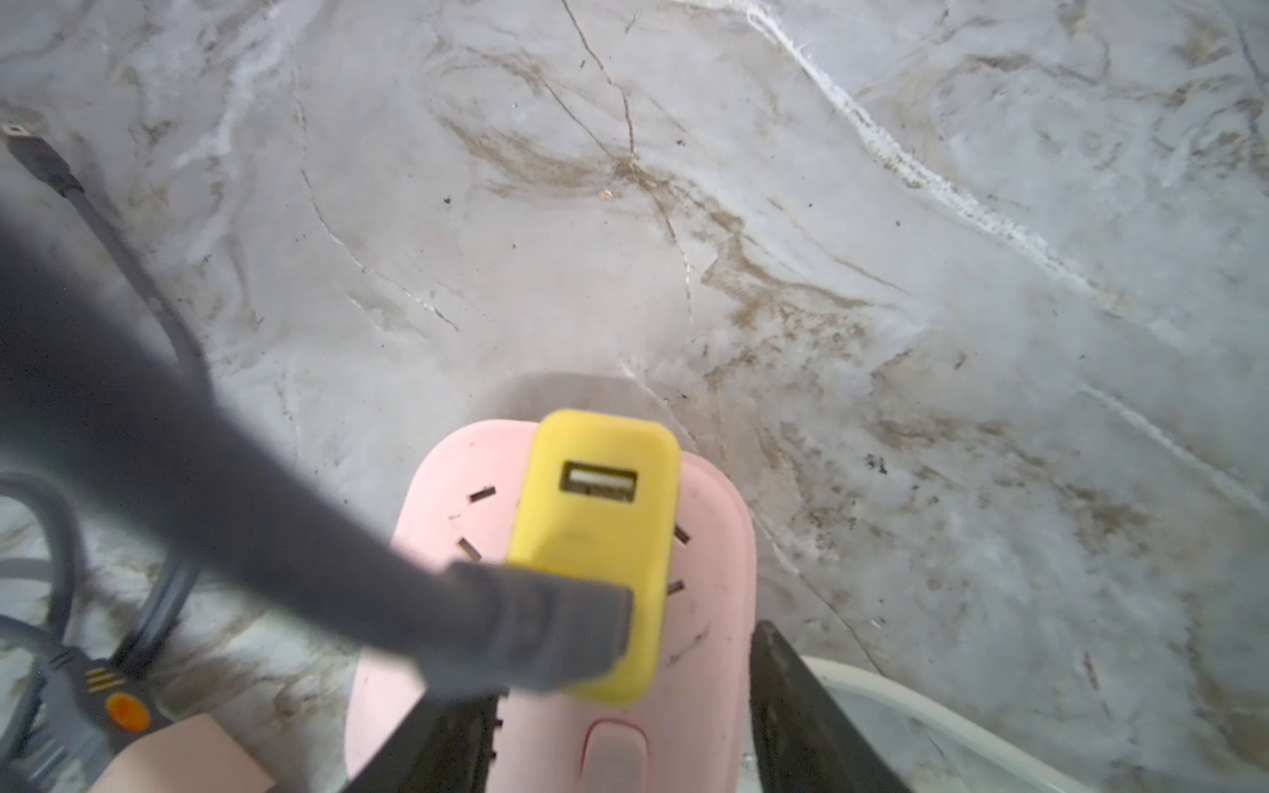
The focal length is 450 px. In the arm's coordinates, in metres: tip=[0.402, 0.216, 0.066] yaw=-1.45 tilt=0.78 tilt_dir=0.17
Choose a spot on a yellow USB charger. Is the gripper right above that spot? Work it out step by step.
Yellow USB charger: at (596, 534)
Where the gripper would land: (627, 647)
Error right in the image ≈ -0.003 m
Error up in the image ≈ 0.019 m
Image right, in the arm's axes = (cos(yaw), sin(yaw)) = (cos(-1.45), sin(-1.45)) = (0.121, -0.993)
Image up, in the arm's axes = (-sin(yaw), cos(yaw)) = (0.993, 0.121)
Move = error right * image right + error up * image up = -0.003 * (0.121, -0.993) + 0.019 * (0.993, 0.121) = (0.019, 0.005) m
New position = tip + move = (0.402, 0.216) + (0.019, 0.005) = (0.421, 0.221) m
Length of the move = sqrt(0.019^2 + 0.005^2) = 0.01965 m
Lined up (within 0.02 m)? 0.01965 < 0.02, so yes
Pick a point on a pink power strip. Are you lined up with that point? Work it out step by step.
Pink power strip: at (445, 521)
Where the gripper would land: (627, 647)
Error right in the image ≈ -0.049 m
Error up in the image ≈ 0.024 m
Image right, in the arm's axes = (cos(yaw), sin(yaw)) = (cos(-1.45), sin(-1.45)) = (0.121, -0.993)
Image up, in the arm's axes = (-sin(yaw), cos(yaw)) = (0.993, 0.121)
Move = error right * image right + error up * image up = -0.049 * (0.121, -0.993) + 0.024 * (0.993, 0.121) = (0.018, 0.052) m
New position = tip + move = (0.402, 0.216) + (0.018, 0.052) = (0.420, 0.268) m
Length of the move = sqrt(0.018^2 + 0.052^2) = 0.055 m
Lined up (within 0.02 m)? 0.055 >= 0.02, so no
